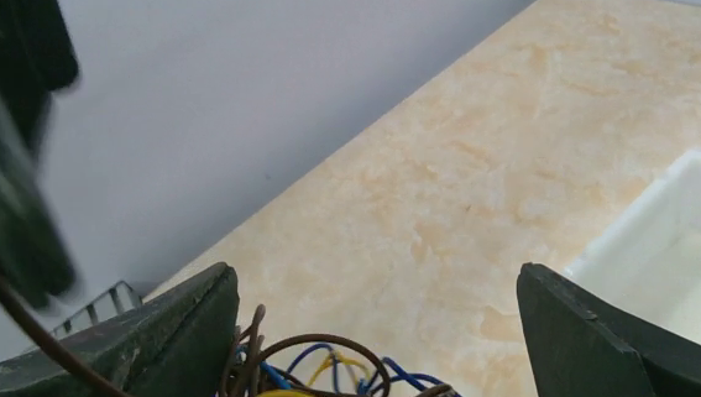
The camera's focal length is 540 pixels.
> What's the z-distance of the surface at (603,119) from the camera?
1) 7.9 centimetres
2) 28.1 centimetres
3) 53.0 centimetres
4) 14.9 centimetres
3
> Now determine: the surface at (256,209) or the surface at (163,142), which is farther from the camera?
1) the surface at (256,209)
2) the surface at (163,142)
1
> What's the straight distance from the surface at (313,0) over to the surface at (61,385)?
1) 61.2 centimetres
2) 262.7 centimetres
3) 126.8 centimetres
4) 544.4 centimetres
1
> From the camera's point of view, how much farther is the surface at (313,228) than the surface at (61,385)?
1) 51.8 centimetres
2) 26.9 centimetres
3) 7.2 centimetres
4) 13.9 centimetres
1
